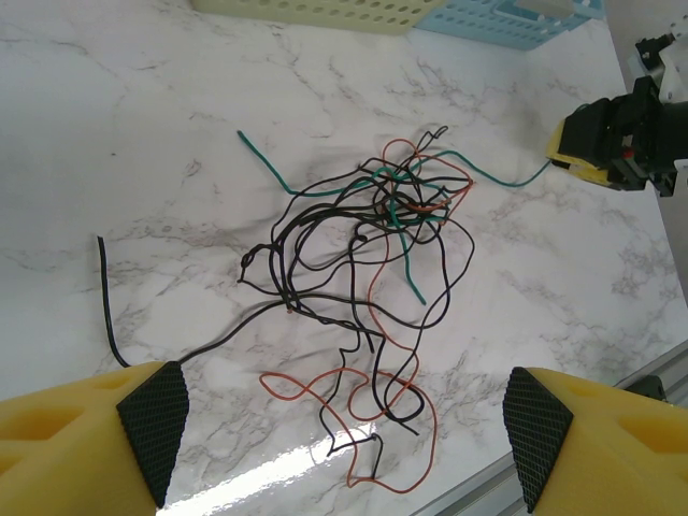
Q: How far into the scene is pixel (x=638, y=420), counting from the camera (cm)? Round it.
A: Somewhere near 7cm.
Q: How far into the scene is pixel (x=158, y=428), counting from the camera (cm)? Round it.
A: Somewhere near 8cm.
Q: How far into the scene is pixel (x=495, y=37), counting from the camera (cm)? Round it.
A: Somewhere near 44cm.
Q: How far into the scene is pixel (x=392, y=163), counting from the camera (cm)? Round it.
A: Somewhere near 36cm.
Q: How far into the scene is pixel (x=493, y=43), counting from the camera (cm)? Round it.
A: Somewhere near 46cm.
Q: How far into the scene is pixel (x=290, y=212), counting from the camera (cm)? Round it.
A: Somewhere near 30cm.
